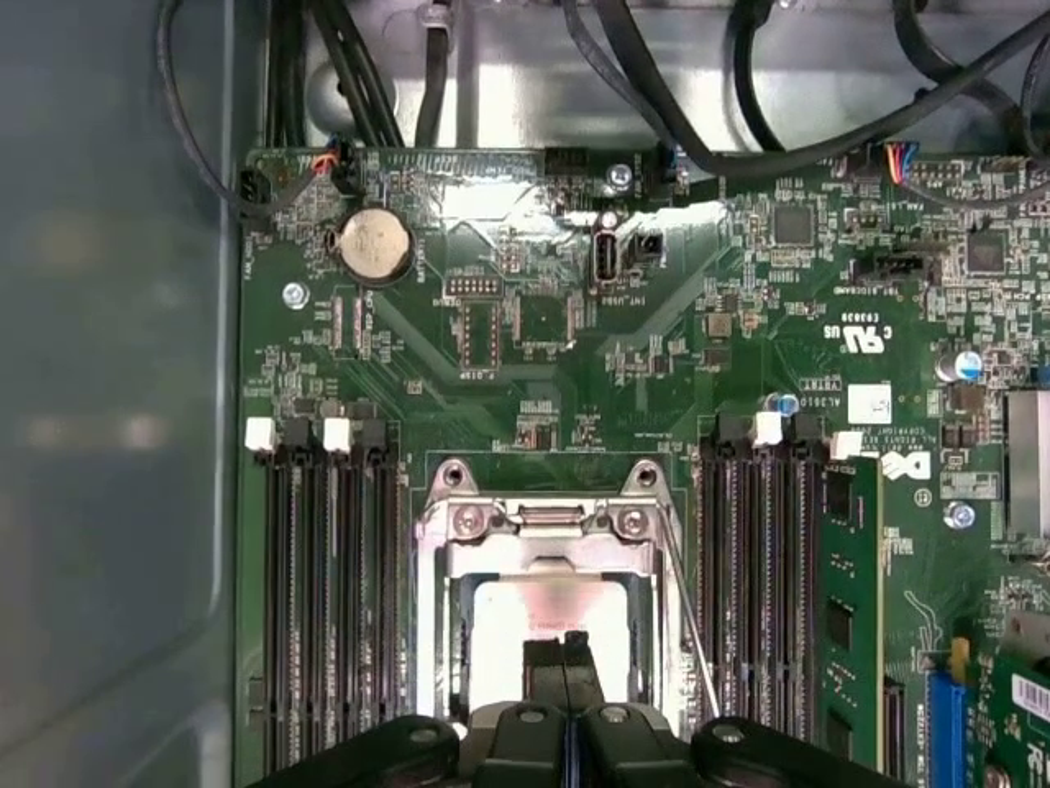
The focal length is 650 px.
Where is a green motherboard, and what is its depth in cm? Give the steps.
Location: (566, 319)
Edges: (242, 466), (1005, 468)
Span in pixels = √((1005 − 242)² + (468 − 466)²) = 763 px
Real span ≈ 22.4 cm
Distance = focal length × real span ÷ span in pixels = 650 × 22.4 ÷ 763 = 19.1 cm
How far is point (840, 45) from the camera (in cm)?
20.7
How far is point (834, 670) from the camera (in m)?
0.175
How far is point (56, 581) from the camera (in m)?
0.118
